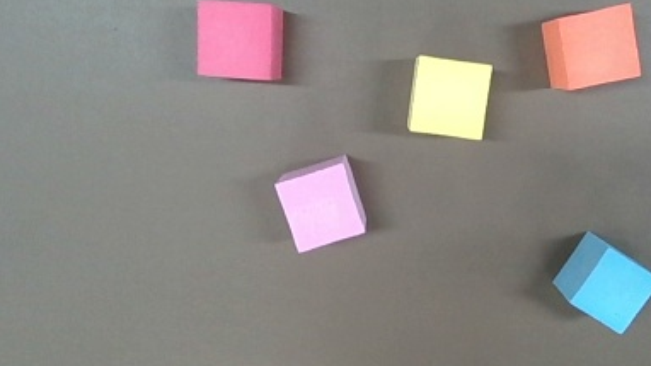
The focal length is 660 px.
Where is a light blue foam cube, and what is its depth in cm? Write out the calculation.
Pixel: (599, 280)
Edge pixels: (567, 259), (641, 308)
Span in pixels = √((641 − 567)² + (308 − 259)²) = 89 px
Actual span ≈ 7.9 cm
Depth = focal length × actual span ÷ span in pixels = 660 × 7.9 ÷ 89 = 58.6 cm
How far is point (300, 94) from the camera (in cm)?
59.6
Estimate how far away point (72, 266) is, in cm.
61.3
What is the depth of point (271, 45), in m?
0.530
